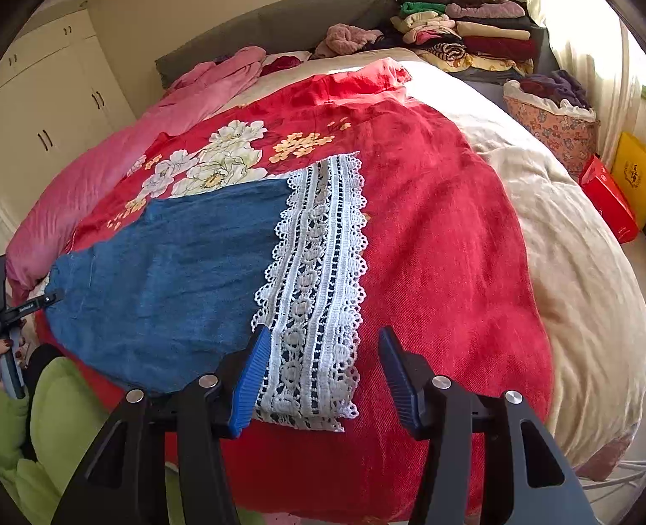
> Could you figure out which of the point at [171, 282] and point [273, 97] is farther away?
Point [273, 97].
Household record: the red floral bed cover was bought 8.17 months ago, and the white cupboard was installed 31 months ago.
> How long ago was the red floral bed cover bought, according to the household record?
The red floral bed cover was bought 8.17 months ago.
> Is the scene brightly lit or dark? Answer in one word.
Bright
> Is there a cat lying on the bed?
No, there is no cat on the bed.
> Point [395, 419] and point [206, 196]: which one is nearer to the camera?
Point [395, 419].
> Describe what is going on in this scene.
Two black gripper arms with blue tips reach toward a bed in a bedroom. A blue denim-like garment with a white lace section lies flat on a red floral cover. Folded clothes are stacked at the far side of the bed, and white cupboards stand in the background.
